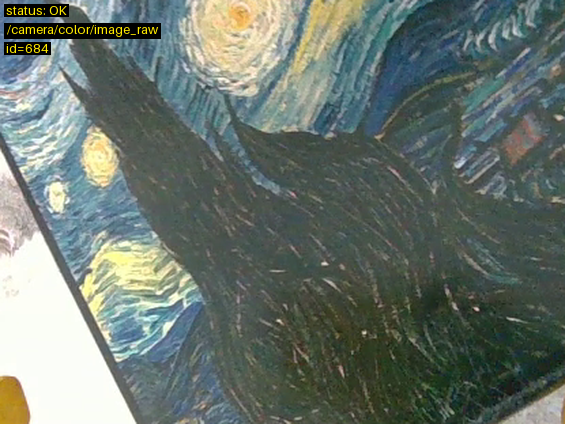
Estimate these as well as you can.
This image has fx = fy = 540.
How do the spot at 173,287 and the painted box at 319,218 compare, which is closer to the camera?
The painted box at 319,218.
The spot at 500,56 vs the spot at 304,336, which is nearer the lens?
The spot at 500,56.
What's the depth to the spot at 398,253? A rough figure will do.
0.10 metres.
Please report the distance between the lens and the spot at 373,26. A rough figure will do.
0.10 metres.
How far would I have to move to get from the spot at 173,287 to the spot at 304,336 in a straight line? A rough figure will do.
0.04 metres.
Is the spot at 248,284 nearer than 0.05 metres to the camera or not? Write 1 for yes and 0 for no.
0
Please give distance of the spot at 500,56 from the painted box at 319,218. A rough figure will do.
0.04 metres.
